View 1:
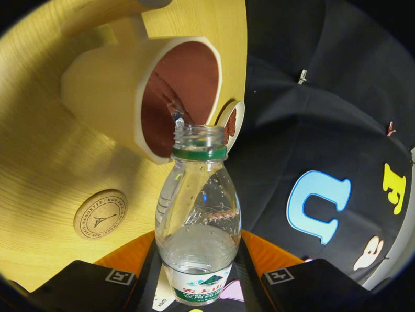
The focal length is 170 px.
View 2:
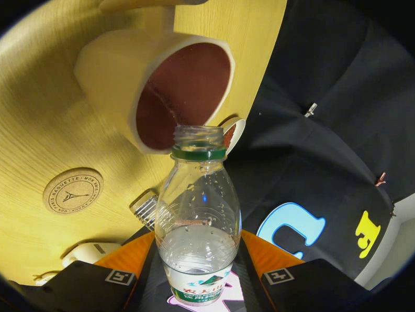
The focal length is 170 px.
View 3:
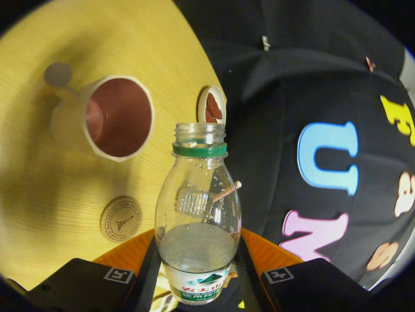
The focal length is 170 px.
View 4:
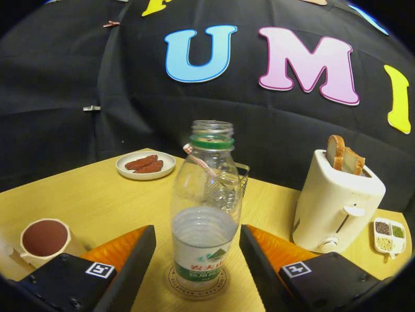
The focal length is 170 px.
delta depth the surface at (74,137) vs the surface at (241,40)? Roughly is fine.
0.30 meters
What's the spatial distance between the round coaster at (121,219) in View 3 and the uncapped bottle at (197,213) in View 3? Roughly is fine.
0.25 meters
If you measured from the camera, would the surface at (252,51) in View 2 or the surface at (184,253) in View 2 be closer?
the surface at (184,253) in View 2
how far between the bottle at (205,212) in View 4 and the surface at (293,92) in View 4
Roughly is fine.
0.51 meters
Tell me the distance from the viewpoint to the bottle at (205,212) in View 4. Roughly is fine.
0.11 meters
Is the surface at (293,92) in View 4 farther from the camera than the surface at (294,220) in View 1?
nope
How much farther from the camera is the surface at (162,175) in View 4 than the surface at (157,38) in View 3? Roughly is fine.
0.17 meters
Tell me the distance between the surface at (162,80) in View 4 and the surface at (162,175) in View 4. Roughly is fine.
0.48 meters
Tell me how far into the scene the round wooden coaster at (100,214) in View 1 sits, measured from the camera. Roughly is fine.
0.20 meters
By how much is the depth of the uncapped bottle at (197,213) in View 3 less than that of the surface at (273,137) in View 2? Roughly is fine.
0.72 meters
